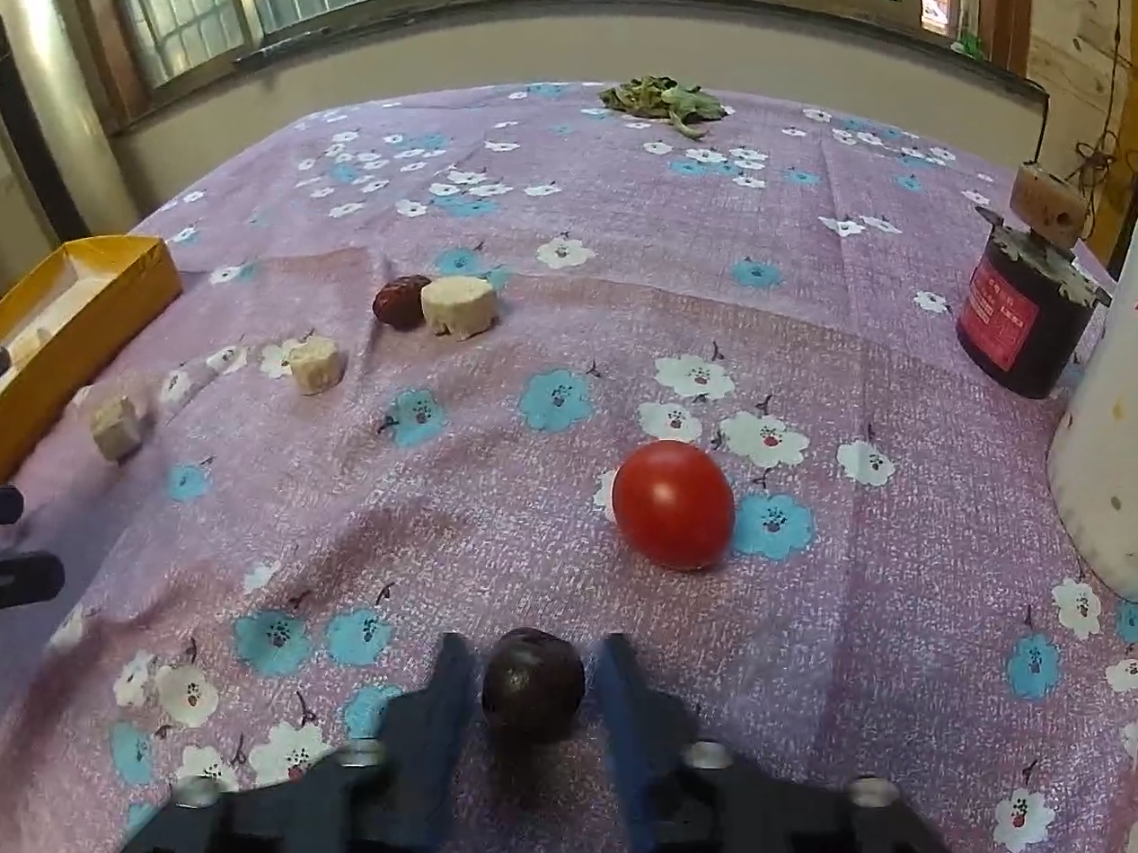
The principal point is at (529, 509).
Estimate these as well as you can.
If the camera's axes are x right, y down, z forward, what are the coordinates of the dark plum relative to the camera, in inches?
(0.0, 1.4, 4.2)
